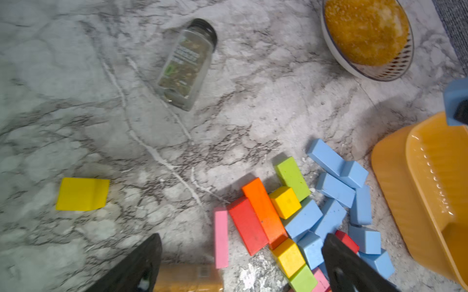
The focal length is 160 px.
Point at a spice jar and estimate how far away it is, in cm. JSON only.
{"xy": [181, 78], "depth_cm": 19.1}
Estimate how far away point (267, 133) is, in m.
0.252
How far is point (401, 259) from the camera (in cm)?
28.0
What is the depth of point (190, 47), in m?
0.198
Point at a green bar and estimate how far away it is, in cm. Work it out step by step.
Position in the image: (288, 171)
Endpoints: (284, 185), (302, 175)
Span in the image = sqrt((302 - 284)^2 + (185 - 175)^2) = 21 px
Real span: about 3.1 cm
Distance from the camera = focal length * real span / span in the image = 160 * 3.1 / 21 = 23.6 cm
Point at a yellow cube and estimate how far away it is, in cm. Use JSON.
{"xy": [82, 193], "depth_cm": 16.3}
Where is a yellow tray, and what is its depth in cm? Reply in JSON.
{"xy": [420, 157], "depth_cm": 31.9}
